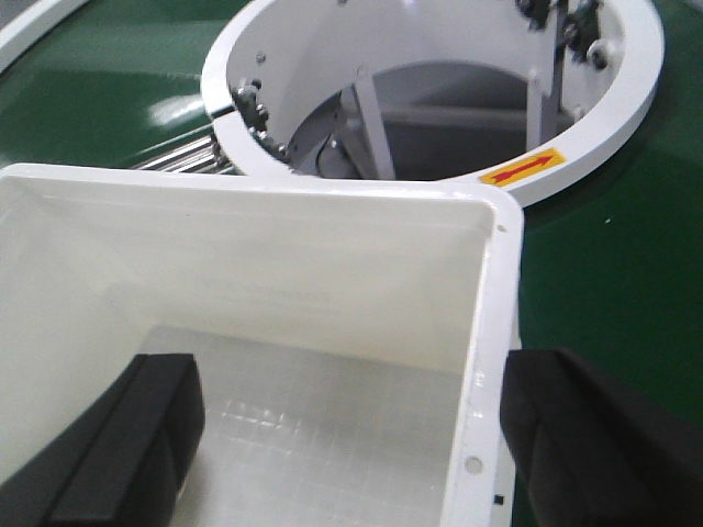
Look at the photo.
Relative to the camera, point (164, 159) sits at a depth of 75.3 centimeters.
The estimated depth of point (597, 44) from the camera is 62.2 centimeters.
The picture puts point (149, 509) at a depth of 8.5 centimeters.
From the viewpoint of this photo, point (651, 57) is 63.1 centimeters away.
